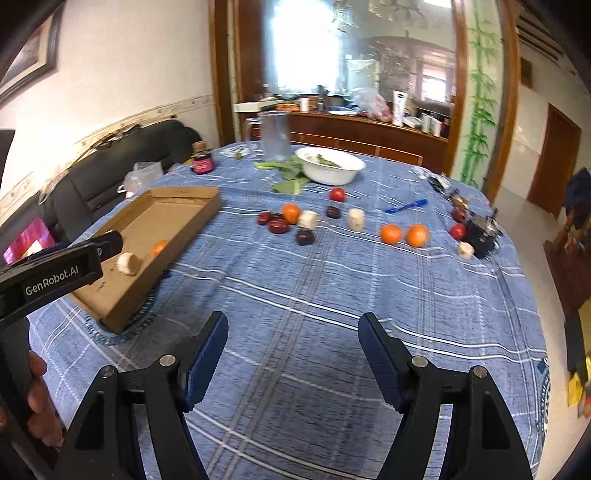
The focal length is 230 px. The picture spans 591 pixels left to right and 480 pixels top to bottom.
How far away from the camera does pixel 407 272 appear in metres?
0.279

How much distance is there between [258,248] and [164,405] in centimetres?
27.5

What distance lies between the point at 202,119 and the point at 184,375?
6.276ft

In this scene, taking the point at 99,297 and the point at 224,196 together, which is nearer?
the point at 99,297

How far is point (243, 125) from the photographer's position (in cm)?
129.9

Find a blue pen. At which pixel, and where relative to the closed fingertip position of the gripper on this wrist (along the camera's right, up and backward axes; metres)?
(406,206), offset (0.225, 0.131, -0.273)

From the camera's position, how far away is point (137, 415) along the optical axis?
0.450 ft

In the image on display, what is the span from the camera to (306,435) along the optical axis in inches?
5.58

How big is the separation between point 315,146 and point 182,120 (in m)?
1.086

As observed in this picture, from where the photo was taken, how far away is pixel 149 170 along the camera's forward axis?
836 mm

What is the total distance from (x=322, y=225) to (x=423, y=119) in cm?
82.3

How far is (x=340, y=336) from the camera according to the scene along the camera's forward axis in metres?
0.215

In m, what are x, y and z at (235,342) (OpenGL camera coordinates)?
(-0.057, -0.089, -0.213)

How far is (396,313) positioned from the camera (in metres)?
0.229

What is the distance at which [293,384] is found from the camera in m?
0.179

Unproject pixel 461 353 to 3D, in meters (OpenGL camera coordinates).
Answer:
(0.187, -0.109, -0.181)

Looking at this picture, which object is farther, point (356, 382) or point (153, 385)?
point (356, 382)

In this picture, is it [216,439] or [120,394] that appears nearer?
[120,394]
